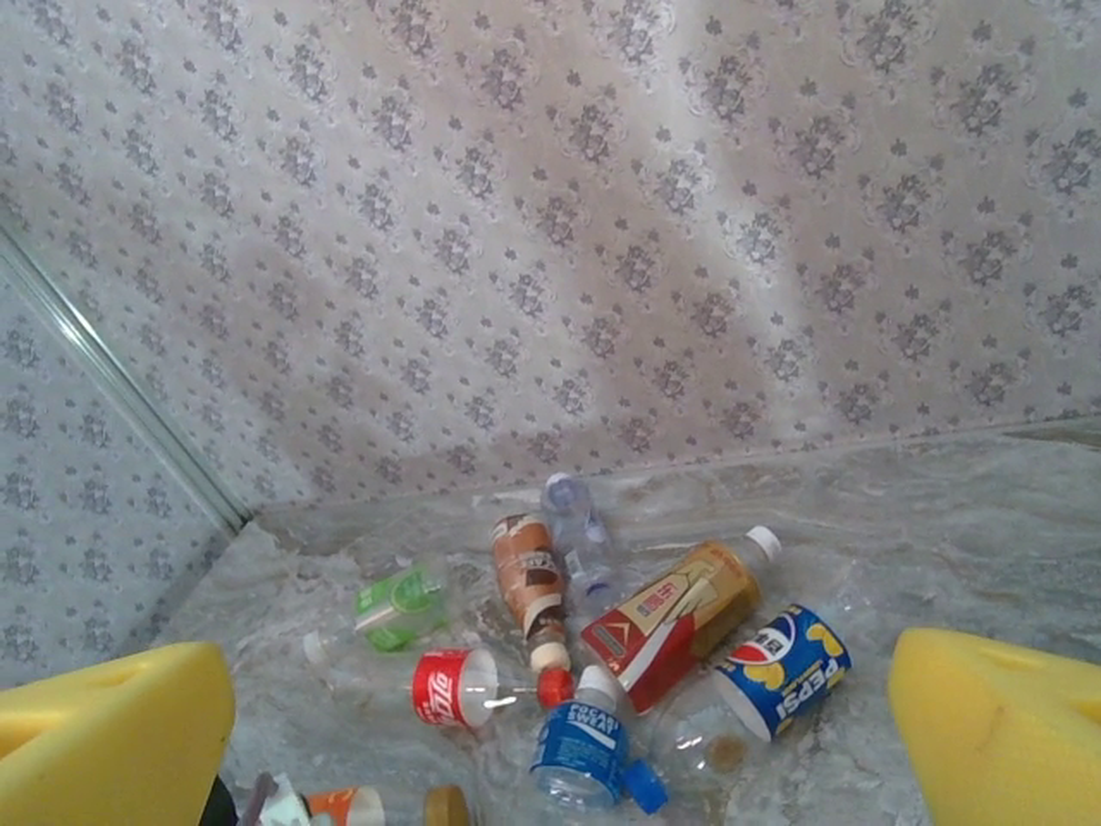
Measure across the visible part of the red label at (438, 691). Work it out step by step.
Physical size ≈ 5.7 cm
Edges: (437, 723), (441, 649)
Size in pixels = √((441 − 437)² + (723 − 649)²) = 74 px
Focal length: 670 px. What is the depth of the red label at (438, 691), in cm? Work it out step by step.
Distance from the camera = focal length × physical size / size in pixels = 670 × 5.7 / 74 = 51.6 cm
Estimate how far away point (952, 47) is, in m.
0.479
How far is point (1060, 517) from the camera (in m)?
0.524
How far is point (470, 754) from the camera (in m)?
0.545
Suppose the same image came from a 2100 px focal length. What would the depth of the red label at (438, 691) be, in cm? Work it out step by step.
Distance from the camera = focal length × physical size / size in pixels = 2100 × 5.7 / 74 = 161.8 cm
